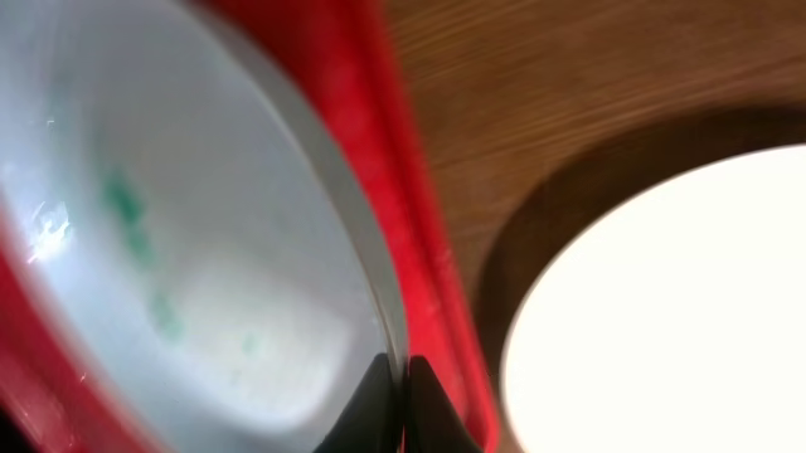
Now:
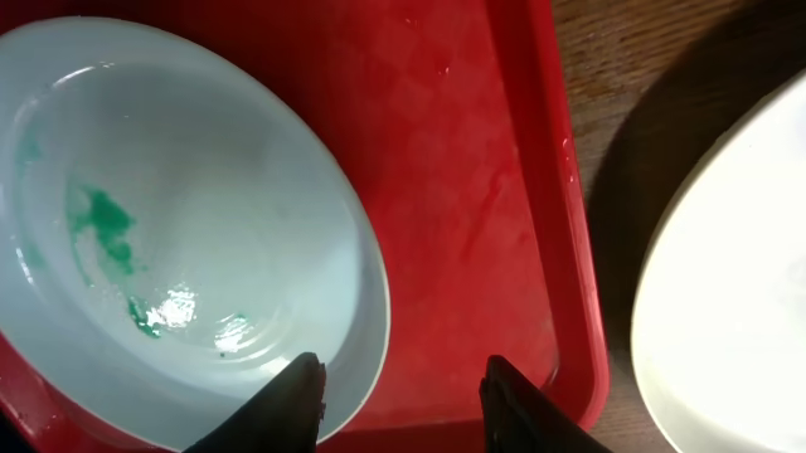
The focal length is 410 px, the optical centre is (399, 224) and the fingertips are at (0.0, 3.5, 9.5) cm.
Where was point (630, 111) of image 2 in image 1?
[501, 228]
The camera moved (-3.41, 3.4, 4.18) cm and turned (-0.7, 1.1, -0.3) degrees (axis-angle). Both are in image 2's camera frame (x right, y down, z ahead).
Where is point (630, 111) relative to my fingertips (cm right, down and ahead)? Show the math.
Same point in image 1: (501, 228)
Lens distortion: small
With the camera's turn undone = (501, 228) rotated by (0.7, -1.1, 0.3) degrees = (493, 223)
Parallax in x = 493 − 630 = -137 px
Pixels from centre = 493 − 399 = 94 px
Depth = (focal length × move right − pixels from centre × move ahead) ÷ parallax = (410 × (-3.41) − 94 × 4.18) ÷ (-137) = (-1398.1 − 392.92) ÷ (-137) = -1791.02 ÷ (-137) = 13.1 cm
Right of the camera = (x − centre x) × depth ÷ focal length = (630 − 399) × 13.1 ÷ 410 = 7.4 cm
Down from the camera = (y − centre y) × depth ÷ focal length = (111 − 224) × 13.1 ÷ 410 = -3.6 cm
From the fingertips = (right, down, depth) − fingertips = (7.4, -3.6, 13.1) − (0.0, 3.5, 9.5) = (7.4, -7.1, 3.6) cm
Between the fingers? no
